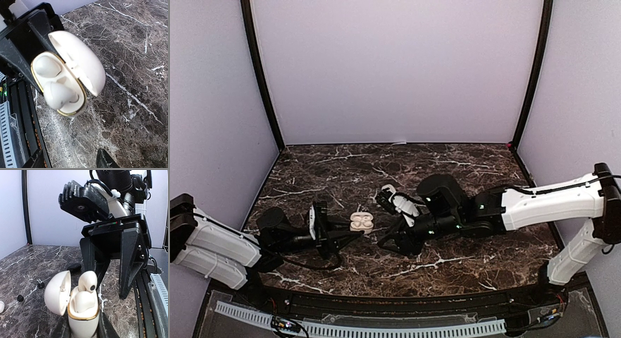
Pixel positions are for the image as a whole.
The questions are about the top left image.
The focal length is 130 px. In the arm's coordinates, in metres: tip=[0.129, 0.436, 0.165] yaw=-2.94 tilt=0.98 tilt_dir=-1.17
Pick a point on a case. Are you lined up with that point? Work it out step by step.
Case: at (66, 80)
Spot straight below the gripper: (93, 154)
Offset right in the picture ≈ 0.007 m, ignoring height (the point only appears left of the landing spot because of the viewpoint)
Offset up in the picture ≈ 0.046 m
Picture right, in the arm's axes = (cos(yaw), sin(yaw)) = (cos(-2.94), sin(-2.94)) = (-0.980, -0.200)
Picture up, in the arm's axes = (-sin(yaw), cos(yaw)) = (0.200, -0.980)
Move = offset right × picture right + offset up × picture up = 0.007 × (-0.980, -0.200) + 0.046 × (0.200, -0.980) = (0.002, -0.046) m
Goal = tip + move = (0.129, 0.436) + (0.002, -0.046) = (0.131, 0.390) m
Length of the move = √(0.002² + (-0.046)²) = 0.046 m
Lined up (within 0.02 m)? 0.046 ≥ 0.02, so no
